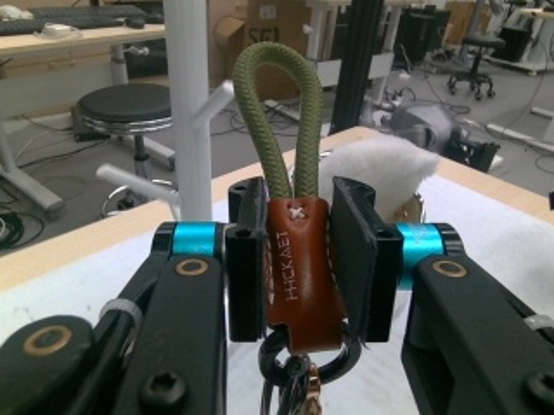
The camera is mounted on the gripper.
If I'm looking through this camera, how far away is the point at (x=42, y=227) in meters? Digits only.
1.35

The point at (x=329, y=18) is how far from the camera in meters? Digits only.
2.22

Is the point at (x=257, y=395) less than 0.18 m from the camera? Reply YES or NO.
NO.

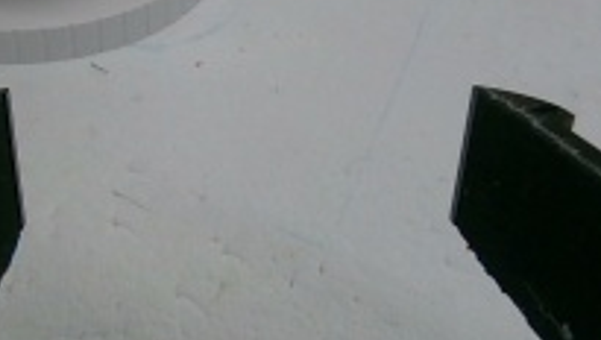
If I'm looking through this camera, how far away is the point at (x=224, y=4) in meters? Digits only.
0.26

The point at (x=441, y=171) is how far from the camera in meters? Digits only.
0.22

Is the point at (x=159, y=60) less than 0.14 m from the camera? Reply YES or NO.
NO.

